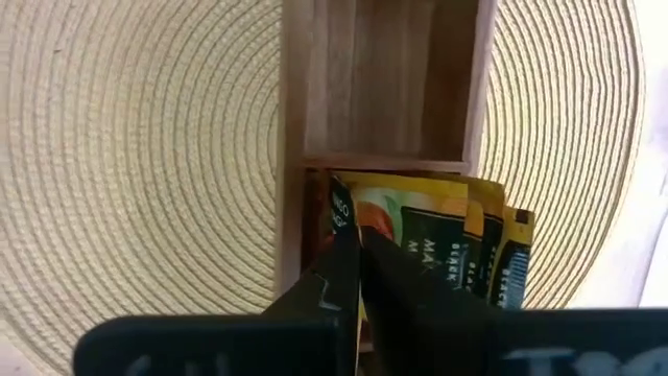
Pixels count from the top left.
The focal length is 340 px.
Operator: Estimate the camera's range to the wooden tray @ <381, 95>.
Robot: About 16.6 cm.
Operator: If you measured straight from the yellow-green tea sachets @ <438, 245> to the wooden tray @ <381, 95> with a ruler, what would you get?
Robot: Just about 8.1 cm.
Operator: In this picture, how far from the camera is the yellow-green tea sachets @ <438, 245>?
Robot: The camera is 12.1 cm from the yellow-green tea sachets @ <438, 245>.
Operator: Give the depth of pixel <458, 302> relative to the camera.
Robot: About 6.2 cm from the camera.
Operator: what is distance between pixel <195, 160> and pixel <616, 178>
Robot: Around 25.3 cm, point to point.
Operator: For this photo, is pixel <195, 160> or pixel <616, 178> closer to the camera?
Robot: That would be pixel <195, 160>.
